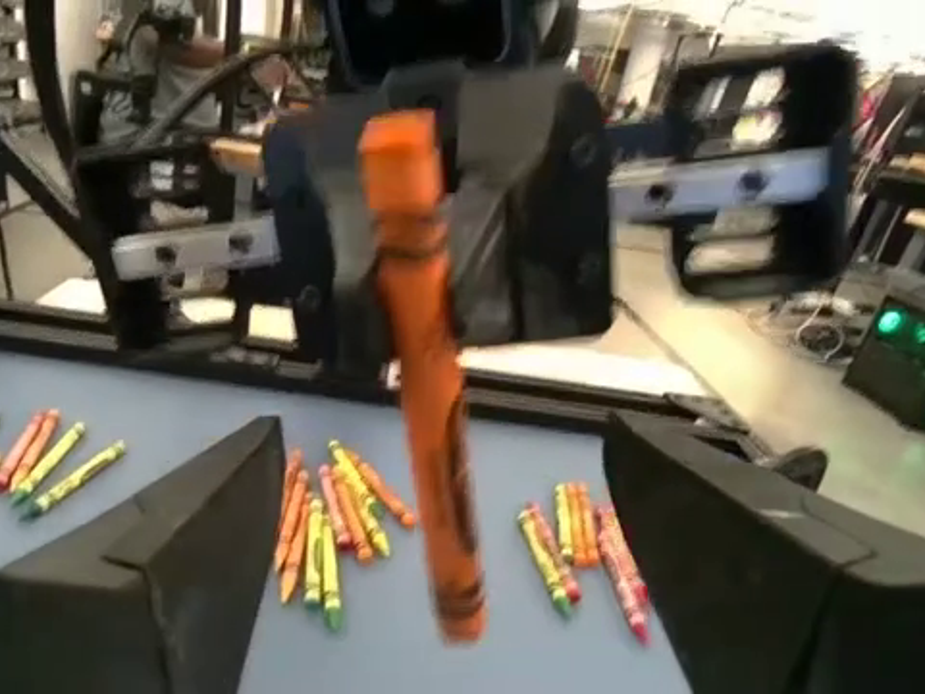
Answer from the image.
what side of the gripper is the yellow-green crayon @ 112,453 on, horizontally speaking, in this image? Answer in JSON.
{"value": "left"}
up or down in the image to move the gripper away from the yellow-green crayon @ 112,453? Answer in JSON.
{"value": "up"}
